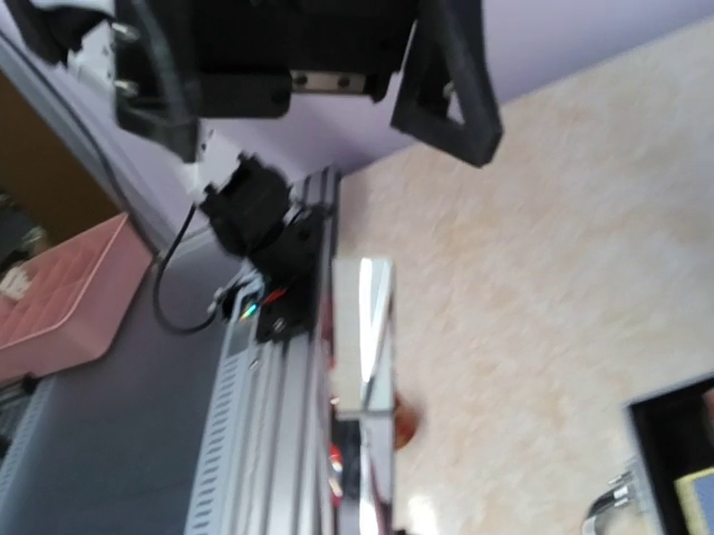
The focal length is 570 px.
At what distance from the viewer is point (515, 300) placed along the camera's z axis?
47.1cm

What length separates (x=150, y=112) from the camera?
19.0cm

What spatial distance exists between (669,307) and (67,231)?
1668mm

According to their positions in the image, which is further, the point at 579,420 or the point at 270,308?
the point at 270,308

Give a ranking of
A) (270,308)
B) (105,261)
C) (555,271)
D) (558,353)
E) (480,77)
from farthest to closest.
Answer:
1. (105,261)
2. (270,308)
3. (555,271)
4. (558,353)
5. (480,77)

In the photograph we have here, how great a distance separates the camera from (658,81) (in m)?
0.571

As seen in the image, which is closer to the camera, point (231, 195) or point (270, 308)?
point (231, 195)

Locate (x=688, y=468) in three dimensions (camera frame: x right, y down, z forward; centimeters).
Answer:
(19.2, 11.4, 28.5)

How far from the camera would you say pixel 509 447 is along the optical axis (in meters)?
0.380

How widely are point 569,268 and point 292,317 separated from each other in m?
0.278

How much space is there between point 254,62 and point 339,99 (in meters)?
0.534

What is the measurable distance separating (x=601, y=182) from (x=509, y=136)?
0.157 meters

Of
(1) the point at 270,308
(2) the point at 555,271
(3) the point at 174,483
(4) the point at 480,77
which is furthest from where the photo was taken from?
(1) the point at 270,308

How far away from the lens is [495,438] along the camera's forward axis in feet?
1.279

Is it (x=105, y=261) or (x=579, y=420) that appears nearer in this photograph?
(x=579, y=420)

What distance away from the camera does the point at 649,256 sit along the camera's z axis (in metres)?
0.428

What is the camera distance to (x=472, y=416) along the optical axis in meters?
0.413

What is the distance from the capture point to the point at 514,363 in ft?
1.400

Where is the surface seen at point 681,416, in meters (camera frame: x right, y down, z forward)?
(0.197, 0.089, 0.306)

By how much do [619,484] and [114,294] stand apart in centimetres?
69.5

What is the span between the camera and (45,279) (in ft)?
3.091

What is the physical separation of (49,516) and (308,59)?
59.2cm

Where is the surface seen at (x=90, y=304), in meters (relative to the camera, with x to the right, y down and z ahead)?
(-0.355, 0.050, 0.733)
